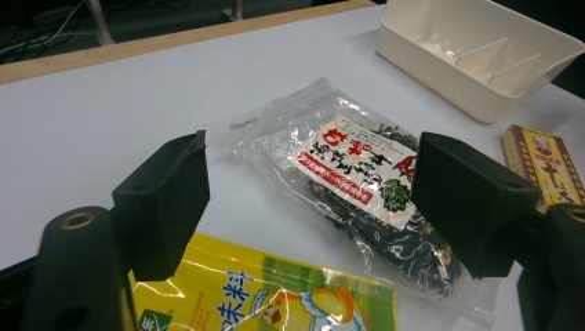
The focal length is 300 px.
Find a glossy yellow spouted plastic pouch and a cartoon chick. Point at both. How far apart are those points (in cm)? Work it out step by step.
Glossy yellow spouted plastic pouch: pixel (238, 288), depth ≈ 20.6 cm
Cartoon chick: pixel (323, 309), depth ≈ 19.9 cm
Difference across the image ≈ 5.9 cm
Depth difference = 20.6 - 19.9 = 0.7 cm
Distance = sqrt(difference across the image^2 + depth difference^2) = sqrt(5.9^2 + 0.7^2) = 5.9 cm
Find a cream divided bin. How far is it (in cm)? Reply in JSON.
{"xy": [480, 51], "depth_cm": 40.9}
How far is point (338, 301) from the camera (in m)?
0.206
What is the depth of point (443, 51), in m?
0.506
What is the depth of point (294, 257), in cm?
24.0
